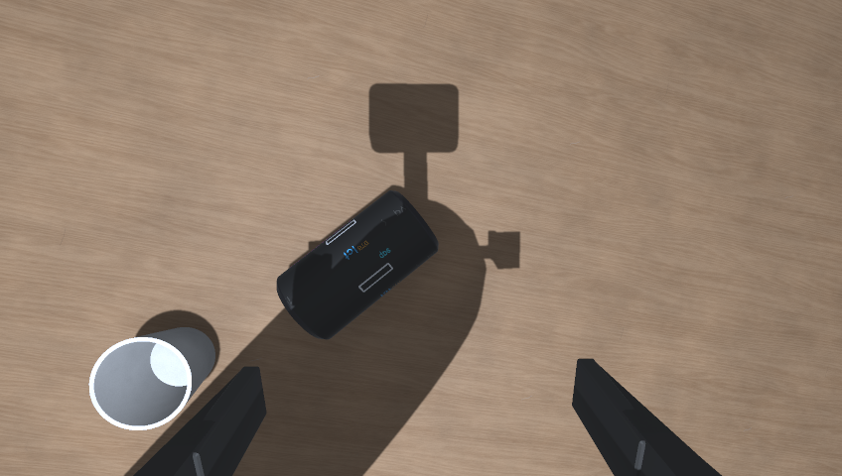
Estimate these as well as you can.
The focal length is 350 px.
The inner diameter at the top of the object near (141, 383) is 61mm.
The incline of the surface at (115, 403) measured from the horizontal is 83°.
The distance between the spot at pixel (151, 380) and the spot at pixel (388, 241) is 234mm.
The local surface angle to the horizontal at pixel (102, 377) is 83°.
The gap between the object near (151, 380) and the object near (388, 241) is 78mm.
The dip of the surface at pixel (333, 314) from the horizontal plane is 31°.
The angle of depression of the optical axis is 82°.
